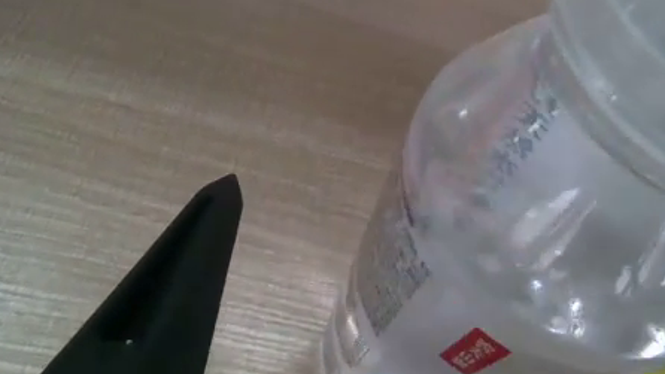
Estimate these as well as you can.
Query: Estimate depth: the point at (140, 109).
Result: Roughly 235 millimeters from the viewpoint.
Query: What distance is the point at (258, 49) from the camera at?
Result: I'd say 268 millimeters.
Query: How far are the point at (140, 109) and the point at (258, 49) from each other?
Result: My estimate is 70 millimeters.
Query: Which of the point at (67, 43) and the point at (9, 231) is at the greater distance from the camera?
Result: The point at (67, 43) is further.
